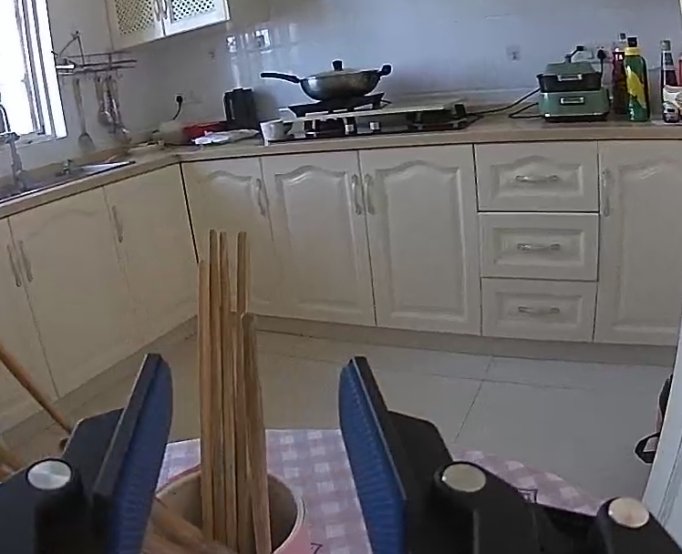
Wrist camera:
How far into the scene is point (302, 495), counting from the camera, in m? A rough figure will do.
Approximately 0.40 m.

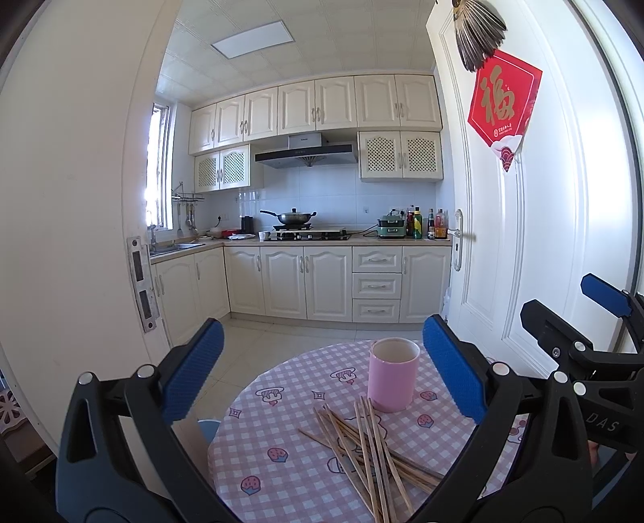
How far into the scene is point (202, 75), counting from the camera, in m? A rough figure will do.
Approximately 1.63 m.

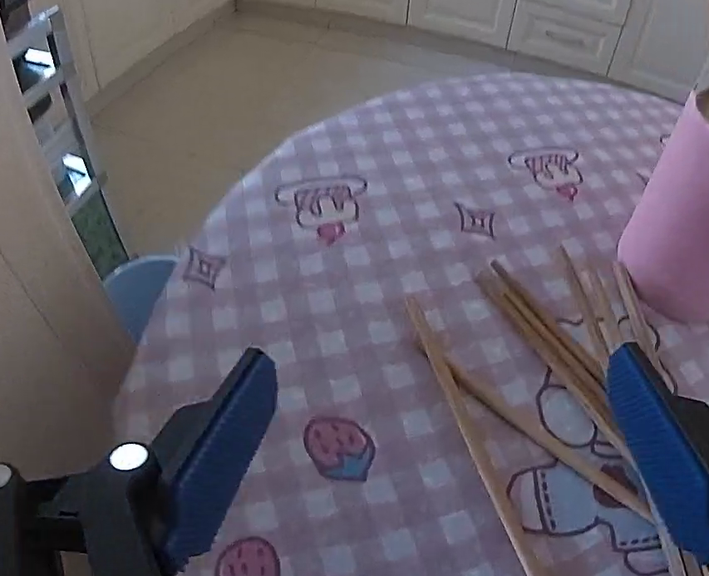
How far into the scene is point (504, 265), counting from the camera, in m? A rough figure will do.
Approximately 0.26 m.

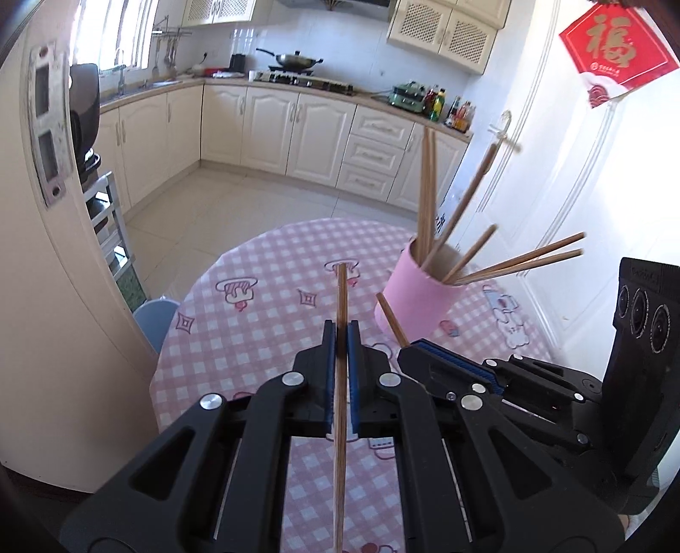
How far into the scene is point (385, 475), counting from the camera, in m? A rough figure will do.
Approximately 0.19 m.

